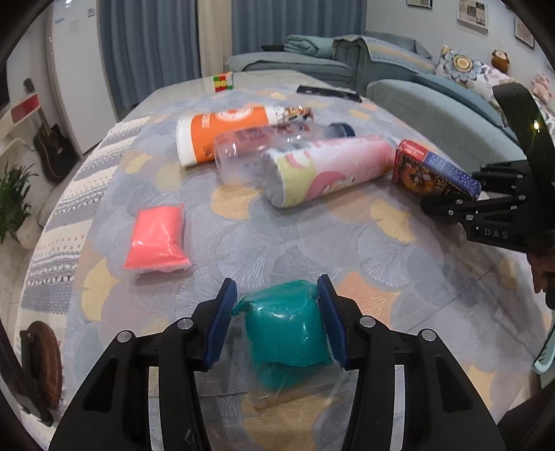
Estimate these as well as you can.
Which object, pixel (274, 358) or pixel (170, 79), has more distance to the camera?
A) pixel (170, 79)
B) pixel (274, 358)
A

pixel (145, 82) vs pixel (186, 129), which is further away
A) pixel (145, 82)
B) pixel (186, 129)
A

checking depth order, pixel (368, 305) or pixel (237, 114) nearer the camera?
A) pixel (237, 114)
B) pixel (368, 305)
B

